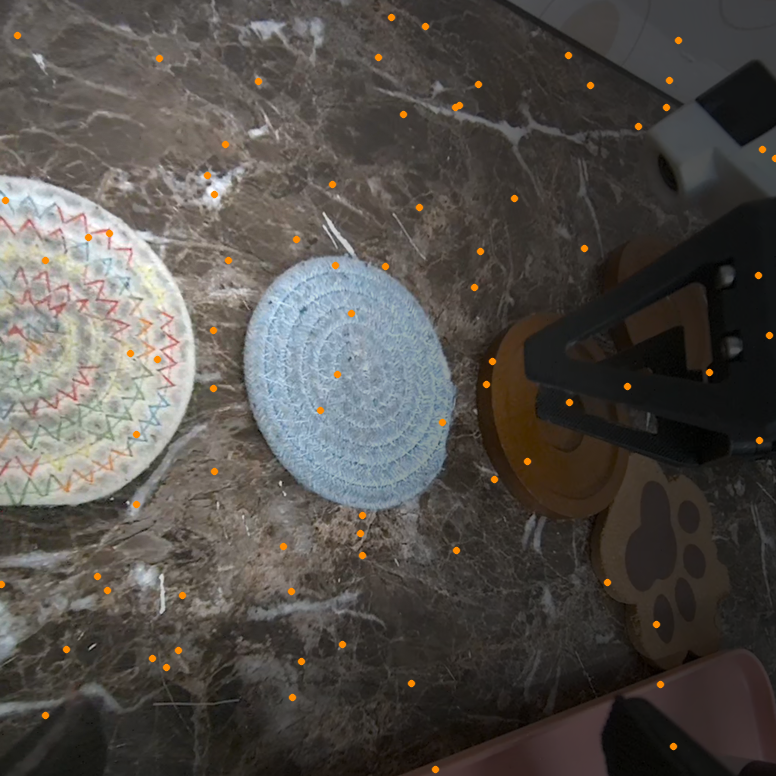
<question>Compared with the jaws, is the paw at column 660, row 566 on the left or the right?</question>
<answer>right</answer>
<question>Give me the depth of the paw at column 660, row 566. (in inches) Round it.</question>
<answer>12</answer>
